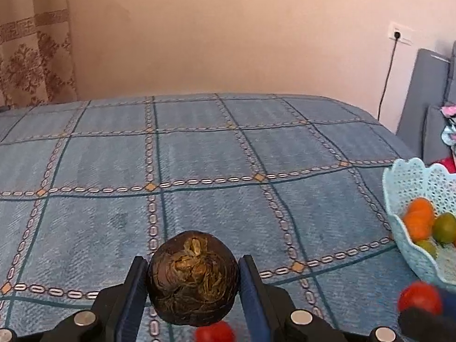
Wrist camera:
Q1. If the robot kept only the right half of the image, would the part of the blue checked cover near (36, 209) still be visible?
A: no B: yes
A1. A

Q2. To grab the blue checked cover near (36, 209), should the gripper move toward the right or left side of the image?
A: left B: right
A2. A

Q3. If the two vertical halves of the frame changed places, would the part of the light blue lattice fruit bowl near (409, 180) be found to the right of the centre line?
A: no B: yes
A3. A

